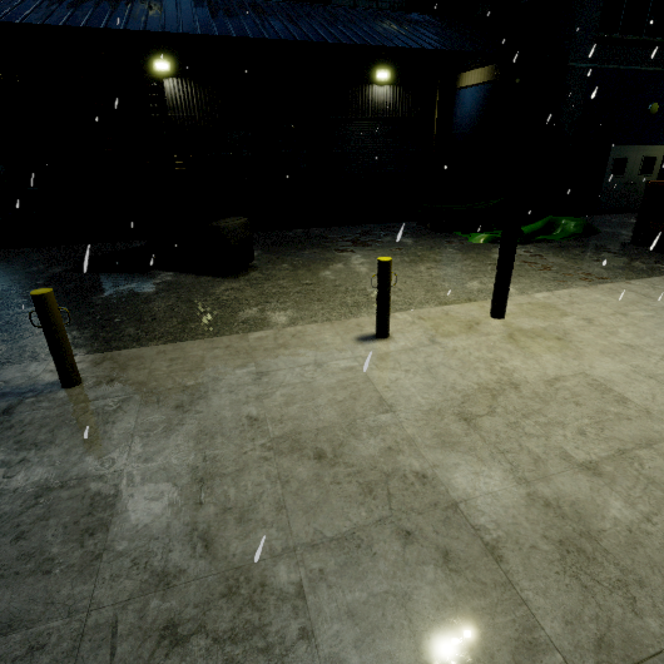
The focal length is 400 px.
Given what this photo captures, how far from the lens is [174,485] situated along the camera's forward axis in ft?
11.5

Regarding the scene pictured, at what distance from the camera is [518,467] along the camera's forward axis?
139 inches

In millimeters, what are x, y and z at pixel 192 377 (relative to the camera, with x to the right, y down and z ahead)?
(-1718, 560, 5055)

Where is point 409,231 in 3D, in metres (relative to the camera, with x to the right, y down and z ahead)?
(2.65, -3.45, 13.48)

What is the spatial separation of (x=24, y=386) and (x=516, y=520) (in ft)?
18.0

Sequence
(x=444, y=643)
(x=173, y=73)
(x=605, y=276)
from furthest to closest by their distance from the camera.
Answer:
(x=173, y=73), (x=605, y=276), (x=444, y=643)

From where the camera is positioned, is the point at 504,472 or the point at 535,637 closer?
the point at 535,637

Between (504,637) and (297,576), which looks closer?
(504,637)

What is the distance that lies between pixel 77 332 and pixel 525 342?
22.9 feet

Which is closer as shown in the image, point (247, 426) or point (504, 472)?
point (504, 472)

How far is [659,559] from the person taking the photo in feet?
8.99

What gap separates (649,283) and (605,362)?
13.5ft

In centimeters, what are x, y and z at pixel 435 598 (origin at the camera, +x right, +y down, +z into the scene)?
(66, 169, 258)

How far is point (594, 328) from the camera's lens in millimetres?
6008

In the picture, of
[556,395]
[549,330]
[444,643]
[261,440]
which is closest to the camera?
[444,643]

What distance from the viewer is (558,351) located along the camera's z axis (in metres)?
5.41

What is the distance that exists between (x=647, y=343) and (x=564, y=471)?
3.36 meters

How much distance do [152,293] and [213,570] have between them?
663 cm

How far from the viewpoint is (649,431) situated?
12.8 ft

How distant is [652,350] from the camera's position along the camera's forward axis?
5367mm

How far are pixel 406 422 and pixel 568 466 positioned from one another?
4.88ft

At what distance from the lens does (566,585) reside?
103 inches

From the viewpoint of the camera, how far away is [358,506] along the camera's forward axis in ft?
10.6
